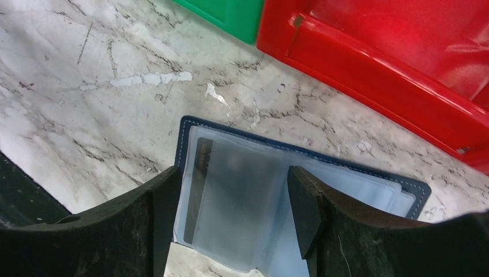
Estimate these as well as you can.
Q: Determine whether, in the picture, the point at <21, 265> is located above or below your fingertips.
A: below
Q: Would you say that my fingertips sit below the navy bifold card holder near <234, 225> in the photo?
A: no
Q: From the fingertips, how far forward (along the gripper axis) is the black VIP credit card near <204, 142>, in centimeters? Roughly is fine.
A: 2
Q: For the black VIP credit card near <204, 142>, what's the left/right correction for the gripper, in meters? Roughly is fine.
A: left 0.02
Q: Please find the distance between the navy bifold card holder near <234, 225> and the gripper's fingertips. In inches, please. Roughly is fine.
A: 2
